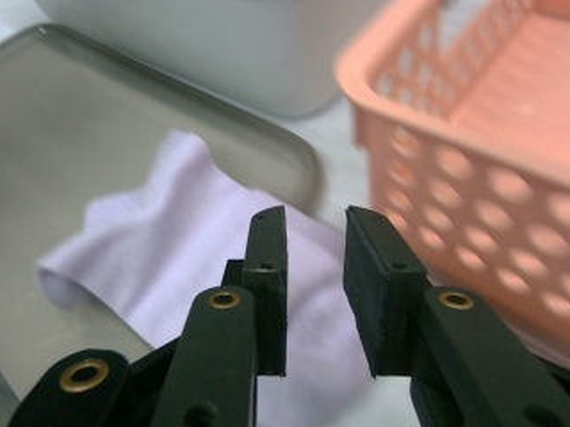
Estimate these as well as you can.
| nearer item, point <95, 77> vs the lilac sock at <200, 241> | The lilac sock at <200, 241>. |
| camera range to point <296, 84> | 19.8 centimeters. |
| greater camera distance (point <387, 331>, point <61, 20>) | Point <61, 20>. |
| depth gap point <97, 125> vs point <339, 178> | 5.3 centimeters. |
